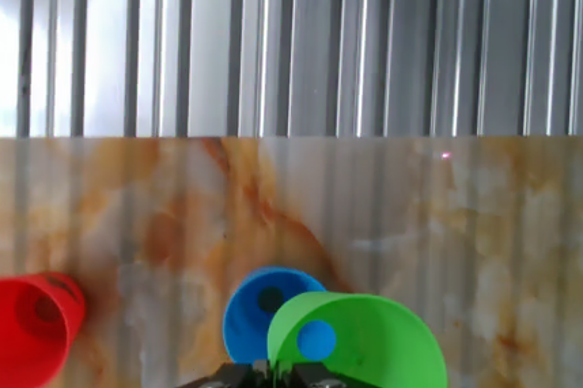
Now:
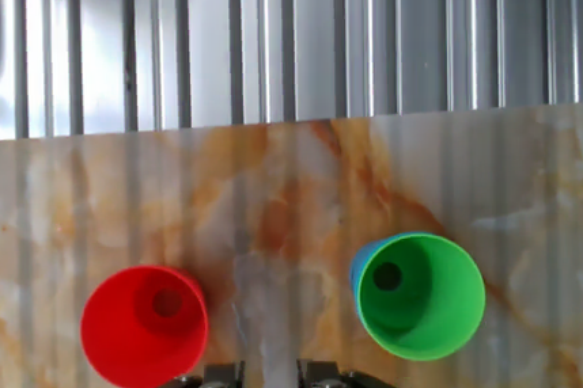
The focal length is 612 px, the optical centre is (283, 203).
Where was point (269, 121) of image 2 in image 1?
[161, 134]
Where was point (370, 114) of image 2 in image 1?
[259, 134]
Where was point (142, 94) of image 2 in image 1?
[35, 97]
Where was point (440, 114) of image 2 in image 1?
[326, 139]
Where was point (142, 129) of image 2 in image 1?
[33, 135]
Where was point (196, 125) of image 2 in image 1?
[88, 133]
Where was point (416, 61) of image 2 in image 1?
[306, 87]
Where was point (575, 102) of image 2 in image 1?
[453, 135]
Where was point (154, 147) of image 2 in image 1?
[44, 154]
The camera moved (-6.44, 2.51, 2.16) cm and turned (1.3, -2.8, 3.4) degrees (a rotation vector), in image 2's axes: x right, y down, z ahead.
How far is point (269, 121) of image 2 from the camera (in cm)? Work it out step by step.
Same point in image 1: (161, 134)
Lens distortion: small
Without the rotation = (161, 134) rotated by (-1.3, 2.8, -3.4) degrees = (189, 155)
Parallax in x = 189 - 269 = -80 px
Pixels from centre = 189 - 283 = -94 px
Depth = (focal length · move right - pixels from centre · move ahead) / parallax = (612 · (-6.44) - (-94) · 2.16) / (-80) = (-3941.28 - (-203.04)) / (-80) = -3738.24 / (-80) = 46.7 cm
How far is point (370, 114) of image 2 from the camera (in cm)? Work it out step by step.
Same point in image 1: (259, 134)
Lens distortion: small
Without the rotation = (259, 134) rotated by (-1.3, 2.8, -3.4) degrees = (285, 149)
Parallax in x = 285 - 370 = -85 px
Pixels from centre = 285 - 283 = 2 px
Depth = (focal length · move right - pixels from centre · move ahead) / parallax = (612 · (-6.44) - 2 · 2.16) / (-85) = (-3941.28 - 4.32) / (-85) = -3945.6 / (-85) = 46.4 cm
